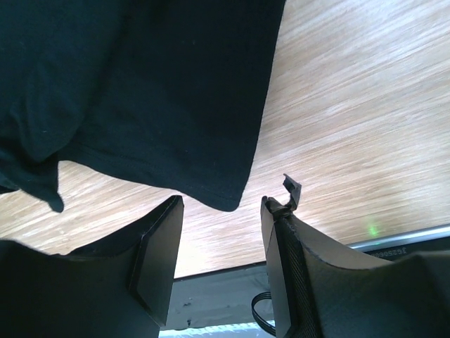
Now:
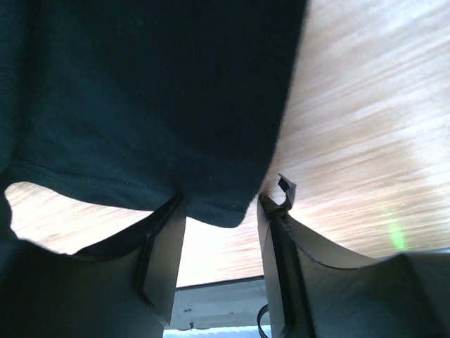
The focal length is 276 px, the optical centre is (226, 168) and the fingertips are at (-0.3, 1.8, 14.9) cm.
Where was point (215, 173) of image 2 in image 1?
[218, 158]
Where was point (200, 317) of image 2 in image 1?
[197, 312]
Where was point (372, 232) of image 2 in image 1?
[347, 216]
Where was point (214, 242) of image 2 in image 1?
[216, 226]
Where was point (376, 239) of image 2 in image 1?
[351, 223]
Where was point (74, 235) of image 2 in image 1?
[98, 218]
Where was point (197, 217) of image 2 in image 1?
[202, 198]
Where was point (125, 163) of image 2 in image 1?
[152, 146]
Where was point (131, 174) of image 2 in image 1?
[154, 156]
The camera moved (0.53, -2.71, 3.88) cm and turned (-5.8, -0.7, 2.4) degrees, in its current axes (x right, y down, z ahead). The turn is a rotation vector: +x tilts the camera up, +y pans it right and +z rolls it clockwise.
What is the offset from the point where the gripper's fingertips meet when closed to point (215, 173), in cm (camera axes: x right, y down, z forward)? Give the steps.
Same point in image 1: (218, 158)
Lens distortion: small
With the camera's turn undone = (218, 158) rotated by (5.8, 0.7, -2.4) degrees = (220, 130)
Disparity in y = 130 - 173 = -43 px
Pixels from centre = 130 - 168 = -38 px
Depth = (focal length * move down - pixels from centre * move ahead) / disparity = (276 * (-2.71) - (-38) * 3.88) / (-43) = (-747.96 - (-147.44)) / (-43) = -600.52 / (-43) = 14.0 cm
Right of the camera = (x - centre x) * depth / focal length = (215 - 226) * 14.0 / 276 = -0.6 cm
Down from the camera = (y - centre y) * depth / focal length = (173 - 168) * 14.0 / 276 = 0.3 cm
From the fingertips = (right, down, depth) - fingertips = (-0.6, 0.3, 14.0) - (-0.3, 1.8, 14.9) = (-0.3, -1.5, -0.9) cm
Between the fingers? maybe
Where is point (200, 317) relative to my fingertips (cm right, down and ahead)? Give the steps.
Same point in image 1: (197, 312)
Lens distortion: small
With the camera's turn undone = (197, 312) rotated by (5.8, 0.7, -2.4) degrees = (207, 279)
Disparity in y = 279 - 317 = -38 px
Pixels from centre = 279 - 168 = 111 px
Depth = (focal length * move down - pixels from centre * move ahead) / disparity = (276 * (-2.71) - 111 * 3.88) / (-38) = (-747.96 - 430.68) / (-38) = -1178.64 / (-38) = 31.0 cm
Right of the camera = (x - centre x) * depth / focal length = (200 - 226) * 31.0 / 276 = -2.9 cm
Down from the camera = (y - centre y) * depth / focal length = (317 - 168) * 31.0 / 276 = 16.7 cm
From the fingertips = (right, down, depth) - fingertips = (-2.9, 16.7, 31.0) - (-0.3, 1.8, 14.9) = (-2.6, 14.9, 16.1) cm
Between the fingers? no
